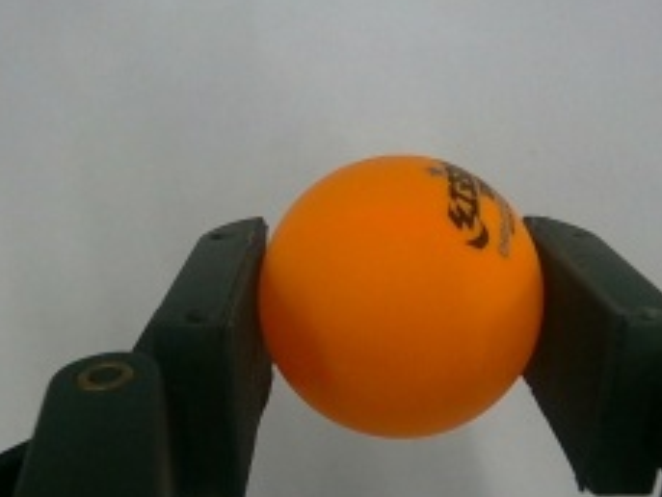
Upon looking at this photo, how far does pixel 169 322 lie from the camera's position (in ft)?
0.25

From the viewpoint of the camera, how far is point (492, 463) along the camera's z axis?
0.532 feet

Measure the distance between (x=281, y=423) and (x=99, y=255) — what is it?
0.235ft

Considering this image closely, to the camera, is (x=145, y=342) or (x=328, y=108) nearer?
(x=145, y=342)

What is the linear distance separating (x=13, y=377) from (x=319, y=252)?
0.14 metres

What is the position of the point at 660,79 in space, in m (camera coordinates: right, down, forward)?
(0.091, -0.047, 0.173)

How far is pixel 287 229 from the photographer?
0.09 meters

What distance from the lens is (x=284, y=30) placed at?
188mm

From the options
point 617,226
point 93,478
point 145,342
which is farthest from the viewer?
point 617,226

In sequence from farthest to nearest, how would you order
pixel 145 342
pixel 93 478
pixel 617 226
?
1. pixel 617 226
2. pixel 145 342
3. pixel 93 478

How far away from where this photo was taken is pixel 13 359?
182 millimetres

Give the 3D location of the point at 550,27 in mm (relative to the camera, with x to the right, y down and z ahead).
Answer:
(62, -62, 179)

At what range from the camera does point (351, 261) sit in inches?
3.33

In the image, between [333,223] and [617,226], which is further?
[617,226]

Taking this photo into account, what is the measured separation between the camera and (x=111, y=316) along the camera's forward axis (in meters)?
0.18

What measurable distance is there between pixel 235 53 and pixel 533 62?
86mm

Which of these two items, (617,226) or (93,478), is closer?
(93,478)

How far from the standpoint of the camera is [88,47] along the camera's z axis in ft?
0.64

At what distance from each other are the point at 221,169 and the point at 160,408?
0.408 ft

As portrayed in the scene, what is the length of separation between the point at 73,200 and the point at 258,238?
4.12 inches

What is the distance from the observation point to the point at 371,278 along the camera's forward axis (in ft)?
0.28

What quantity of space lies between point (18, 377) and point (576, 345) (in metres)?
0.16

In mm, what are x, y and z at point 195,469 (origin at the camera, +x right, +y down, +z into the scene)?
(-17, 28, 79)
